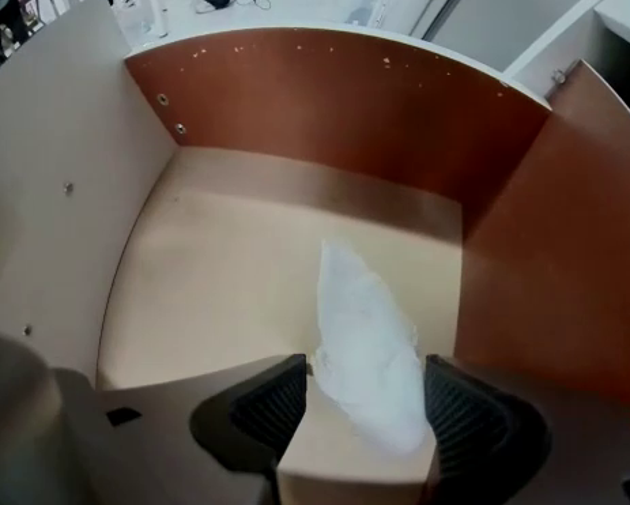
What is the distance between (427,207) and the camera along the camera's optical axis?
144 millimetres

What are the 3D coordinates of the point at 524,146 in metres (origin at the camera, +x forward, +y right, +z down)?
(0.074, 0.116, -0.065)

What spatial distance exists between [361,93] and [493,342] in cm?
15.2

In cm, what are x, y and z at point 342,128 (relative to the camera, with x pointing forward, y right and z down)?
(12.3, 1.5, -8.1)

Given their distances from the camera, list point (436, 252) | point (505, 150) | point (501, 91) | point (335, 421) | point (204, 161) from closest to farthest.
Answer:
1. point (501, 91)
2. point (505, 150)
3. point (335, 421)
4. point (436, 252)
5. point (204, 161)

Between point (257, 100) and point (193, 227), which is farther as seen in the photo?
point (193, 227)

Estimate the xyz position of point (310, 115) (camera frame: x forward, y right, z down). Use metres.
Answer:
(0.121, -0.006, -0.087)

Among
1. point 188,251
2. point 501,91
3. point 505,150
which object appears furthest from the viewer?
point 188,251

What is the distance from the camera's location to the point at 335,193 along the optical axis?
15.5 centimetres

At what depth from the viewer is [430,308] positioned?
123 mm

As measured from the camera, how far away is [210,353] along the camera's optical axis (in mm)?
133

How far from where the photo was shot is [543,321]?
0.048 metres

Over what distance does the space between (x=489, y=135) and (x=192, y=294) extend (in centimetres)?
21.9

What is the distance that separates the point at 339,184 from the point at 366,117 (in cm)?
5.6

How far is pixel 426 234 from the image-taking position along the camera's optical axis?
0.452ft

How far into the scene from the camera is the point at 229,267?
14.7cm

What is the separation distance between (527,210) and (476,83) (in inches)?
2.67

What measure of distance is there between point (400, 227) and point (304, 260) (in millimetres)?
73

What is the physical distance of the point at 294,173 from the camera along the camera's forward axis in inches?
6.40

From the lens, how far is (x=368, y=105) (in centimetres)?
10.1

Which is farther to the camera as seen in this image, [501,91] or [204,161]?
[204,161]

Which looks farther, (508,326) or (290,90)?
(290,90)

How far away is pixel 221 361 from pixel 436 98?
20.4cm
